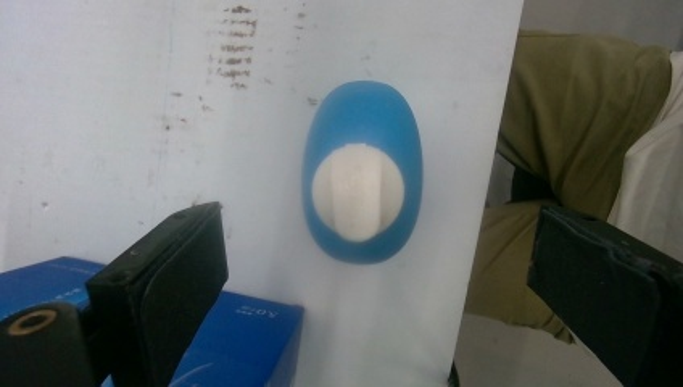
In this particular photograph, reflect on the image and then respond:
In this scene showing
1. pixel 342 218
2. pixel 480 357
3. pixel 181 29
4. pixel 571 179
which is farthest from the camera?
pixel 480 357

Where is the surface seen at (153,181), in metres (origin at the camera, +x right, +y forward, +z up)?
(-0.177, 0.328, 0.012)

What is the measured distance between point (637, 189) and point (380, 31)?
0.951ft

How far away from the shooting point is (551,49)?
40.4 cm

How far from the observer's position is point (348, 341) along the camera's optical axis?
1.058ft

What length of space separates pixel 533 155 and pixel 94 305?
0.50m

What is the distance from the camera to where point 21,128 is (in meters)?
0.34

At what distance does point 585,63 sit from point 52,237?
1.947ft

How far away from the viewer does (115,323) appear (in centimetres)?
6.1

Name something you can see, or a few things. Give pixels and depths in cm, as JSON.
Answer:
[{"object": "bottle", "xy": [363, 171], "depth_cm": 11.7}]

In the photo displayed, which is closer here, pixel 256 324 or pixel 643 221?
pixel 256 324

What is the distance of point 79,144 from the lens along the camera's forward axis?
331 millimetres

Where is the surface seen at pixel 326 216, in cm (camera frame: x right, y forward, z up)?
(-0.5, 12.1, -0.8)

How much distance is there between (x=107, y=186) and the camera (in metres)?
0.33

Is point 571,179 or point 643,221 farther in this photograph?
point 571,179

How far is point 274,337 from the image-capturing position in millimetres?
264

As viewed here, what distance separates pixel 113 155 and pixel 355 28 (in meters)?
0.25

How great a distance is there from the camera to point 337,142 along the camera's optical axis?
0.13 m
